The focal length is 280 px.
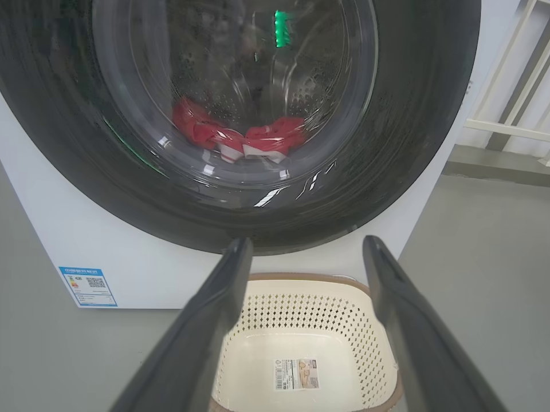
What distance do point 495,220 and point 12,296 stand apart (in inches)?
54.97

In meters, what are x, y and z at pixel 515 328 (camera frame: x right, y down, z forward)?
(0.575, 0.297, 0.602)

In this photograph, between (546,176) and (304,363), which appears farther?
(546,176)

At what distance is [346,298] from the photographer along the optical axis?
52.9cm

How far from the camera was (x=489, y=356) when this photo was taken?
0.545 m

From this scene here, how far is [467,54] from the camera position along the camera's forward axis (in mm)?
267

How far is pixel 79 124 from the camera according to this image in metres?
0.331

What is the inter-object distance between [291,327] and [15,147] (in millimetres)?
519

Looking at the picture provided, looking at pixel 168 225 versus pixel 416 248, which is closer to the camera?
pixel 168 225

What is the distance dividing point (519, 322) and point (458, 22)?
731mm

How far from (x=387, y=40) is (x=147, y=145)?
0.316m

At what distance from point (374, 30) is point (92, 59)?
1.029 ft

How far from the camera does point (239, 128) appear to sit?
44.7 cm

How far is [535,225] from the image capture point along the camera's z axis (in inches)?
37.42

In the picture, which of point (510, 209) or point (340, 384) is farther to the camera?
point (510, 209)

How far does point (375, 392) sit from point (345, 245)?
23.7 centimetres

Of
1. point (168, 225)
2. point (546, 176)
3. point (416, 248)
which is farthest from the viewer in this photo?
point (546, 176)

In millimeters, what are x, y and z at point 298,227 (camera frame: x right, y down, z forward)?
(35, 31, 396)

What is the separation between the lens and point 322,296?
537 mm

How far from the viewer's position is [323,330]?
568 mm

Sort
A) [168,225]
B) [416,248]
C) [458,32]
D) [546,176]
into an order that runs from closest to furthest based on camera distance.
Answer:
[458,32], [168,225], [416,248], [546,176]

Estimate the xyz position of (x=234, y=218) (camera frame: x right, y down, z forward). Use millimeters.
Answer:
(-55, 18, 397)

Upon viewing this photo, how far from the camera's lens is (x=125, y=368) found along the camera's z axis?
1.644 feet
